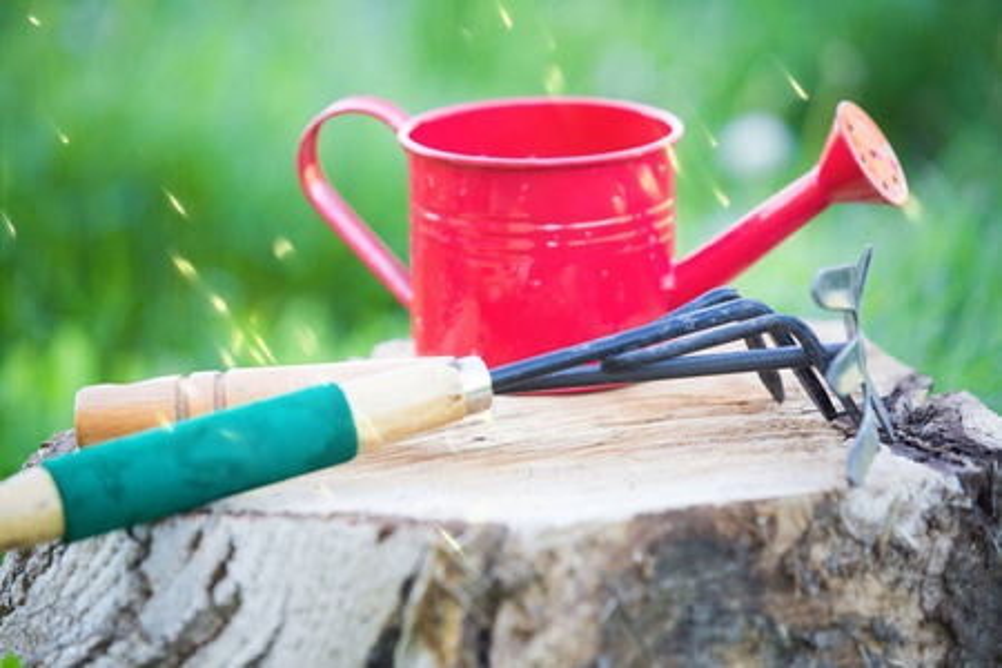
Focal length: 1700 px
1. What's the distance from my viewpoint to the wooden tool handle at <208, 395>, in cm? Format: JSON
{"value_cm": 61.7}
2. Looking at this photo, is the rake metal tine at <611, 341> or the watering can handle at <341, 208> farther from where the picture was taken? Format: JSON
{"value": "watering can handle"}
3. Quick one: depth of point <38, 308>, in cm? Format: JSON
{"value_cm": 96.6}
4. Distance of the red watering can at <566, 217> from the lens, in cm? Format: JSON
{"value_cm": 64.9}
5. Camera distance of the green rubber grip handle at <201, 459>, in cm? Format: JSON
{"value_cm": 56.3}
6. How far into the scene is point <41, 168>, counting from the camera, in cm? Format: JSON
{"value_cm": 97.8}
